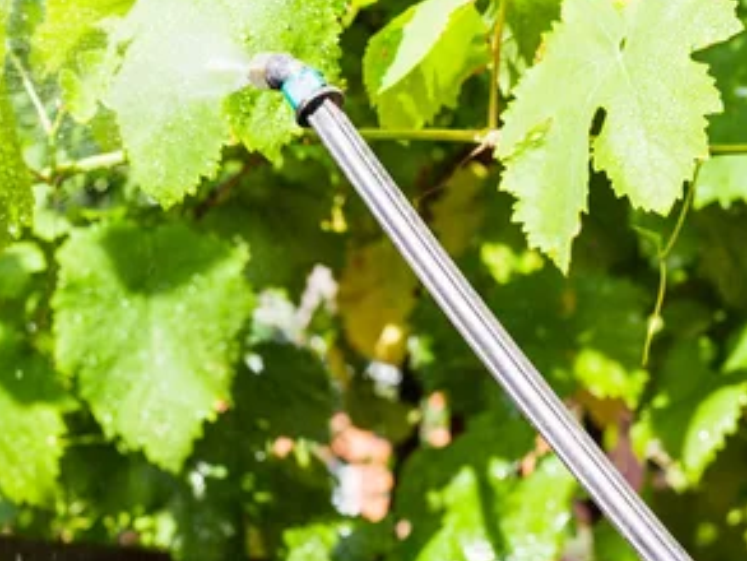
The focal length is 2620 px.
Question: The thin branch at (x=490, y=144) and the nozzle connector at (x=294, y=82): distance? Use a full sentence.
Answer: A straight line from the thin branch at (x=490, y=144) to the nozzle connector at (x=294, y=82) would be 0.132 m long.

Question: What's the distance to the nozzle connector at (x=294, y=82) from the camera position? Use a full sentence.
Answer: The nozzle connector at (x=294, y=82) is at a depth of 1.013 m.

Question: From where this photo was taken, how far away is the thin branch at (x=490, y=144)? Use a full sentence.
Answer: The camera sees the thin branch at (x=490, y=144) at a depth of 1.115 m.

